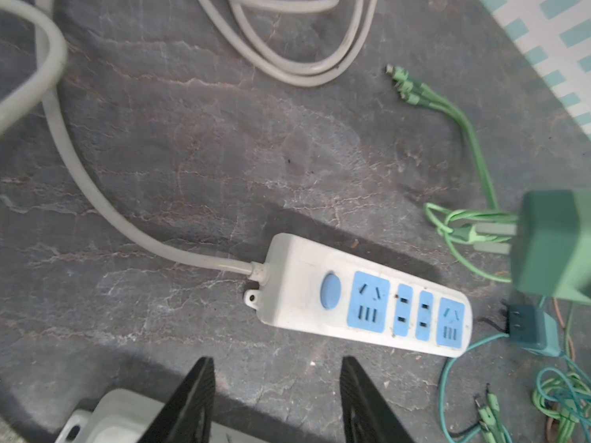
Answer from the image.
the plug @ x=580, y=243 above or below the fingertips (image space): above
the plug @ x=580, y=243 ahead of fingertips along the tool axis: 20 mm
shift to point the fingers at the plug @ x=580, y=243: 112 mm right; 38 mm up
